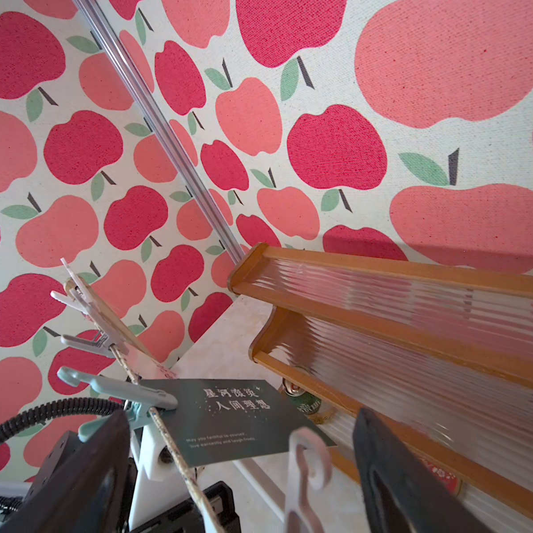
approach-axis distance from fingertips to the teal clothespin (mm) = 76
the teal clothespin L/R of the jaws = left
